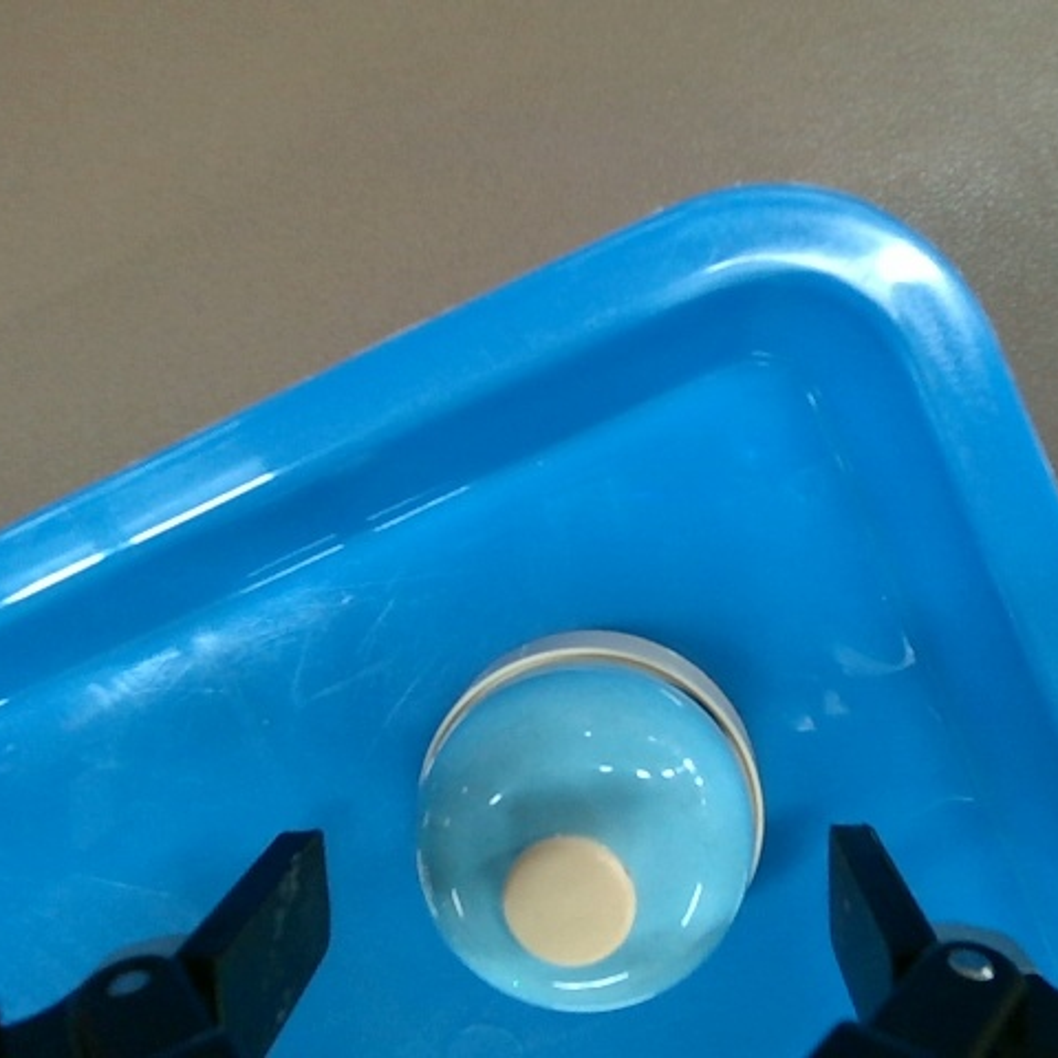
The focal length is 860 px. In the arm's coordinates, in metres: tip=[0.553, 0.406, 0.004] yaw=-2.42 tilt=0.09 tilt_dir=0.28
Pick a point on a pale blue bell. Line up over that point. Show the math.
Pale blue bell: at (585, 821)
Where the gripper would land: (577, 842)
Error right in the image ≈ 0.007 m
Error up in the image ≈ 0.018 m
Image right, in the arm's axes = (cos(yaw), sin(yaw)) = (cos(-2.42), sin(-2.42)) = (-0.751, -0.661)
Image up, in the arm's axes = (-sin(yaw), cos(yaw)) = (0.661, -0.751)
Move = error right * image right + error up * image up = 0.007 * (-0.751, -0.661) + 0.018 * (0.661, -0.751) = (0.007, -0.018) m
New position = tip + move = (0.553, 0.406) + (0.007, -0.018) = (0.560, 0.388) m
Distance to move = sqrt(0.007^2 + (-0.018)^2) = 0.019 m
Lined up already (within 0.02 m)? 0.019 < 0.02, so yes
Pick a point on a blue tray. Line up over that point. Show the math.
Blue tray: at (210, 596)
Where the gripper would land: (577, 842)
Error right in the image ≈ -0.070 m
Error up in the image ≈ 0.049 m
Image right, in the arm's axes = (cos(yaw), sin(yaw)) = (cos(-2.42), sin(-2.42)) = (-0.751, -0.661)
Image up, in the arm's axes = (-sin(yaw), cos(yaw)) = (0.661, -0.751)
Move = error right * image right + error up * image up = -0.070 * (-0.751, -0.661) + 0.049 * (0.661, -0.751) = (0.085, 0.009) m
New position = tip + move = (0.553, 0.406) + (0.085, 0.009) = (0.638, 0.415) m
Distance to move = sqrt(0.085^2 + 0.009^2) = 0.085 m
Lined up already (within 0.02 m)? 0.085 >= 0.02, so no
